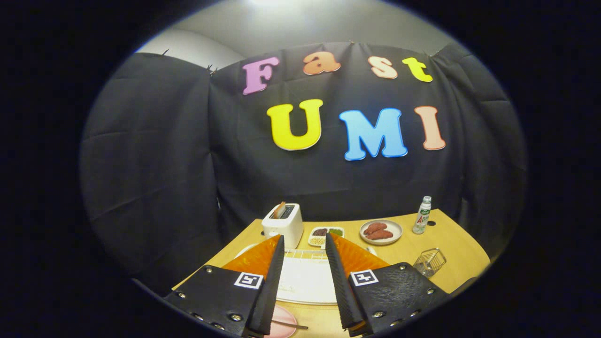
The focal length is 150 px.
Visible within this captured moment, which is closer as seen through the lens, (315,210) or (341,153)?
(341,153)

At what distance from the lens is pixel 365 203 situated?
0.806 m

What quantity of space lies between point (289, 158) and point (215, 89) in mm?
873

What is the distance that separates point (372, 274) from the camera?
0.062 meters

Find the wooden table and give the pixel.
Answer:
(460, 253)

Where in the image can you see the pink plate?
[281,328]

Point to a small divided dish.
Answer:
(325, 235)

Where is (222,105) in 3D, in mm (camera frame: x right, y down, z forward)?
(-582, -563, 862)

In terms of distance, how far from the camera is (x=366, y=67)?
2.152 feet

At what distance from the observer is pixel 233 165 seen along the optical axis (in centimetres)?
91.9

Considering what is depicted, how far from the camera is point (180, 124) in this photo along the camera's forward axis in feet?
2.110

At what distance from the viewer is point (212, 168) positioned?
92.6 centimetres

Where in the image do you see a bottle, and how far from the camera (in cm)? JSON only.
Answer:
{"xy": [422, 215], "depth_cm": 49.4}

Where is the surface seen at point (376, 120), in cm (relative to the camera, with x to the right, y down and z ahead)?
(38.2, -33.9, 72.0)

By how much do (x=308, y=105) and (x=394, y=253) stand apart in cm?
91.8

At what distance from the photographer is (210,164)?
91.9 cm

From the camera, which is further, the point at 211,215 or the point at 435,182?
the point at 211,215

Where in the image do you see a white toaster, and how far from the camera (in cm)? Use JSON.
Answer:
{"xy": [283, 224], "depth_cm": 53.0}

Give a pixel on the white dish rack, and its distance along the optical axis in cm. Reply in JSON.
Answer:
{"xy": [306, 277], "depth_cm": 40.0}

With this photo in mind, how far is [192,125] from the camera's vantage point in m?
0.734

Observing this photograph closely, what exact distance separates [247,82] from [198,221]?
1.090 meters

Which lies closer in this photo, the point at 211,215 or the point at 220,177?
the point at 211,215

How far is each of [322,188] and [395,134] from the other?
0.534 metres
